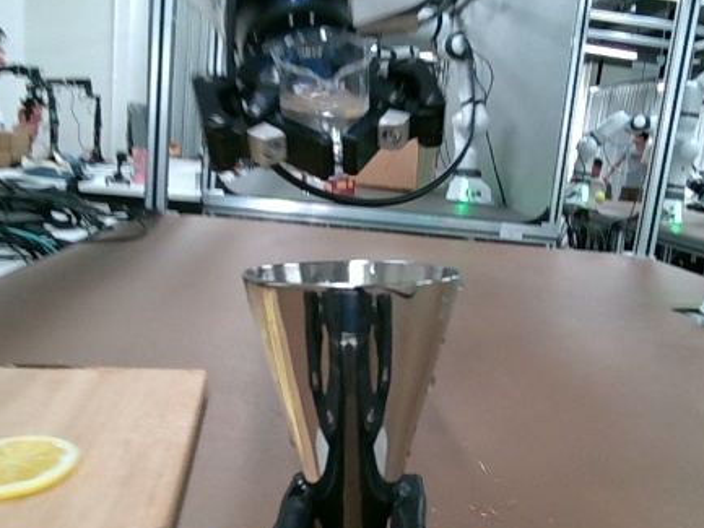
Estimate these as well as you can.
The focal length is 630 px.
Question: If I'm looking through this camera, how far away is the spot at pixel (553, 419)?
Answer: About 0.490 m.

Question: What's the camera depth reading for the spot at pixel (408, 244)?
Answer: About 1.360 m.

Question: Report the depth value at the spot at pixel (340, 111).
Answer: About 0.309 m.

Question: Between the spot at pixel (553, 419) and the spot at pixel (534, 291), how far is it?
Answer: About 0.517 m.

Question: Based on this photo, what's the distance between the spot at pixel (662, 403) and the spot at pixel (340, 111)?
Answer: About 0.417 m.

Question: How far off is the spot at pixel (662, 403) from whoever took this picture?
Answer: About 0.542 m.

